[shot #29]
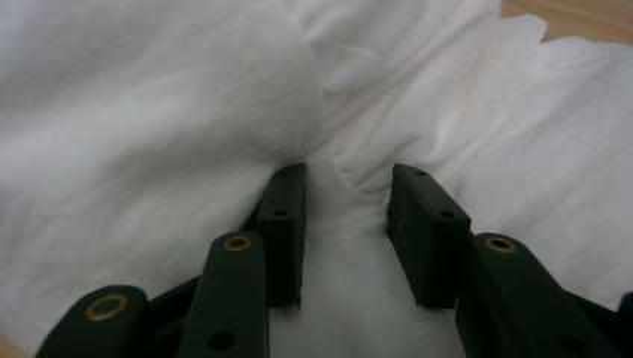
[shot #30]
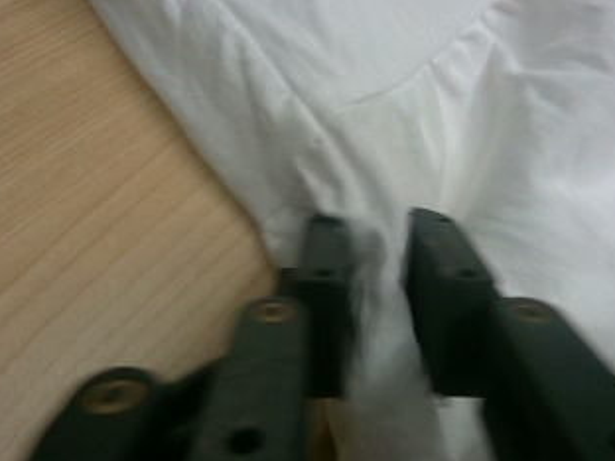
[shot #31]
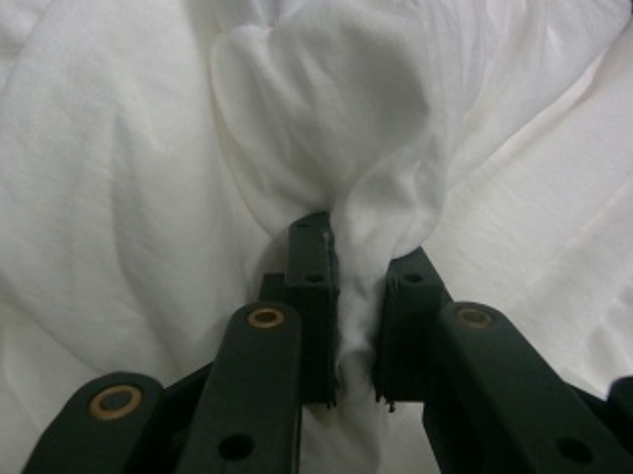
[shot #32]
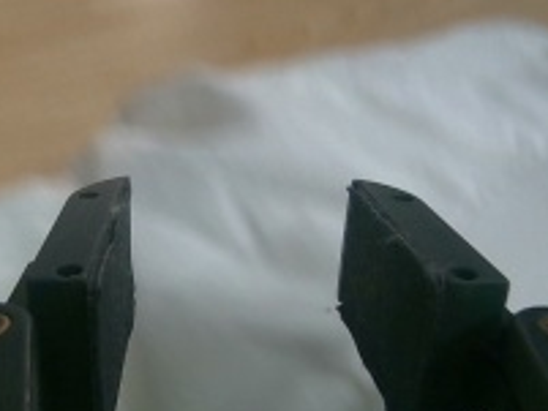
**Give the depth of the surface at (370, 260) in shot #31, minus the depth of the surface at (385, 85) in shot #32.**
-261 millimeters

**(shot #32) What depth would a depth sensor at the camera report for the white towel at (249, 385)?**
201 millimeters

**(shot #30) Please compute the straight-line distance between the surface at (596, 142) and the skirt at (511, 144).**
33 millimeters

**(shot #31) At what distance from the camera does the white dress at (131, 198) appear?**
100 millimeters

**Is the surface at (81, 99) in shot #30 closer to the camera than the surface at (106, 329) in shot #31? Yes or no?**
no

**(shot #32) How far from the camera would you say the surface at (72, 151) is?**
244 millimeters

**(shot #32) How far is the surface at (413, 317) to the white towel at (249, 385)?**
127 millimeters

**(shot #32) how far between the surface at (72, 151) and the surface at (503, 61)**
299 millimeters

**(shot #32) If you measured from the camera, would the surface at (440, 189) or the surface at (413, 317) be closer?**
the surface at (413, 317)

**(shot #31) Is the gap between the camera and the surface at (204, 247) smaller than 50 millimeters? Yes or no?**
no

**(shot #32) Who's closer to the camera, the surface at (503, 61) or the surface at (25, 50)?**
the surface at (25, 50)

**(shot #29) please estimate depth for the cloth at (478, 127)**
143 millimeters

